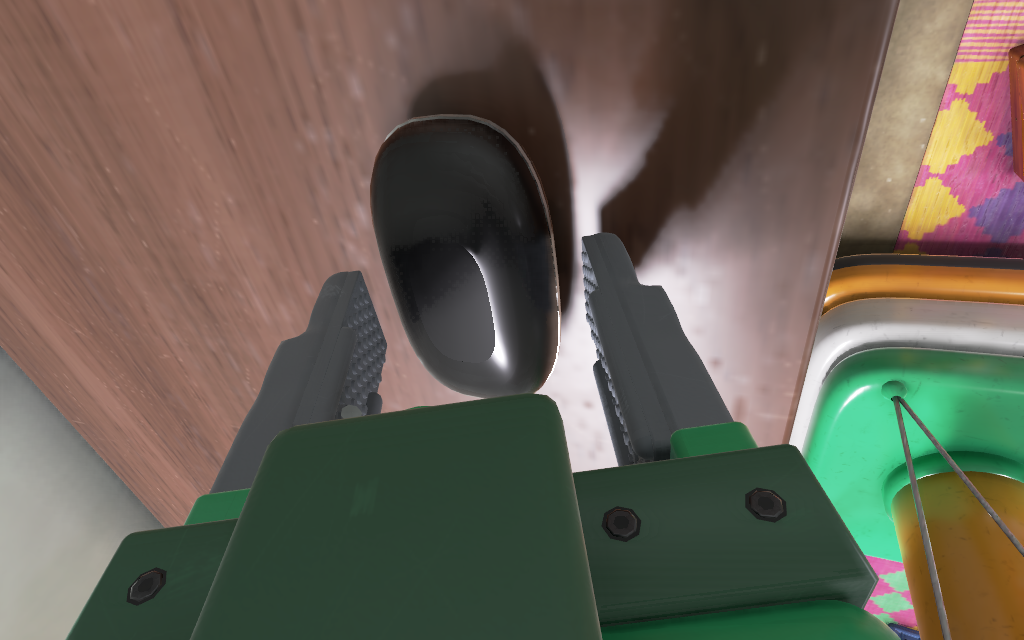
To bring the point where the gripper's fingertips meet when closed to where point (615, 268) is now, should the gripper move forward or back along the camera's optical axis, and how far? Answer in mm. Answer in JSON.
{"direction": "back", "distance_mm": 26}

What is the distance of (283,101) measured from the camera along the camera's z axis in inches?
6.45

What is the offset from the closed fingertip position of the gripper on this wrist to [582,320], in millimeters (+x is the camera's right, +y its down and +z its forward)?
(33, 8, 20)

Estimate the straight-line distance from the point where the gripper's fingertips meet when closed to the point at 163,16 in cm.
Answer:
12.5

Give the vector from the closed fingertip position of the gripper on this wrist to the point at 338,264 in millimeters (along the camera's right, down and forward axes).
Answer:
(-55, -13, 41)

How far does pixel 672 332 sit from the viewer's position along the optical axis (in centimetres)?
10.9

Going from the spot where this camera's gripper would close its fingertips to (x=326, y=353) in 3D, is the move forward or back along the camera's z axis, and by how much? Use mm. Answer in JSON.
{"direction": "back", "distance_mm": 37}

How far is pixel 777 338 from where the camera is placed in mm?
159

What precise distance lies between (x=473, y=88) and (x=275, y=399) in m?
0.09

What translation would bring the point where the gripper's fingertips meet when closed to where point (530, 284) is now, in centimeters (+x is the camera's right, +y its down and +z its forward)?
(1.5, -0.2, -1.4)

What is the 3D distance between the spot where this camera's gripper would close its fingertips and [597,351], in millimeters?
39

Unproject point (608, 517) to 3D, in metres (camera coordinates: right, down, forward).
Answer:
(0.012, 0.025, 0.067)

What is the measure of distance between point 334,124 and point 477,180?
0.207 feet

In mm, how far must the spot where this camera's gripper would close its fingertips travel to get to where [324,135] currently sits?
70

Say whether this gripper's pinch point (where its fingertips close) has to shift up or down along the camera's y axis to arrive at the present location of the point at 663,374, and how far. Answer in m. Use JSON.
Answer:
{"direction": "down", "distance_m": 0.018}

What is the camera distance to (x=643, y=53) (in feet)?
0.41

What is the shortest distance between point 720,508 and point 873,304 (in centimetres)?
86.7

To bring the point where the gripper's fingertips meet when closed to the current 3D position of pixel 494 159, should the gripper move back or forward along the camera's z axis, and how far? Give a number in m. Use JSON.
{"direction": "back", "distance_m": 0.030}

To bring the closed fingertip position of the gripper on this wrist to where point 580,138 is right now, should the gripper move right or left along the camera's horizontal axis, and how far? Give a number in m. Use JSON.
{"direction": "right", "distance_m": 0.028}

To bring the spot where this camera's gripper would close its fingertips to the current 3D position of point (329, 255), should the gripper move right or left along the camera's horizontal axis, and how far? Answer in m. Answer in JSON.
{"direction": "left", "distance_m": 0.057}
